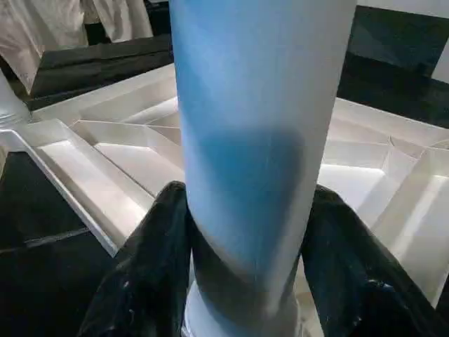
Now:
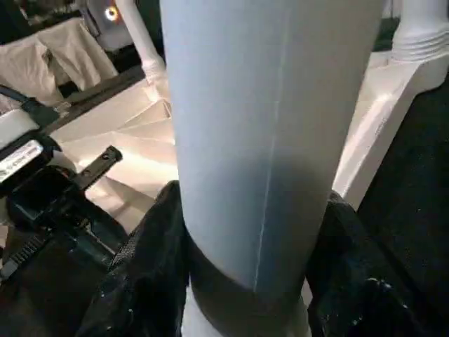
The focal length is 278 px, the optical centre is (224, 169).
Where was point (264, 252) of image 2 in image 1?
moved
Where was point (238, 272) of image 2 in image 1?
moved
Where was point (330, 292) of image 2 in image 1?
on the gripper
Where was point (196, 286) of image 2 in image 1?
on the gripper
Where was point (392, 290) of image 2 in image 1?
on the gripper
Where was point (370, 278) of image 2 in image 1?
on the gripper
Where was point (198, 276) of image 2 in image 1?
on the gripper
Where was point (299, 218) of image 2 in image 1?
on the gripper
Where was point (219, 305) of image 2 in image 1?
on the gripper
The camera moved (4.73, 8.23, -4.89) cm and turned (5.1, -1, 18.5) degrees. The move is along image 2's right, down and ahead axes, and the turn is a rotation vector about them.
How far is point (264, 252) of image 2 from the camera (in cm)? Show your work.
Same point in image 1: it moved, so can't triangulate
Estimated depth: about 6.4 cm
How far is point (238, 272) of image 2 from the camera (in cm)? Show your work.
Same point in image 1: it moved, so can't triangulate
Estimated depth: about 6.8 cm
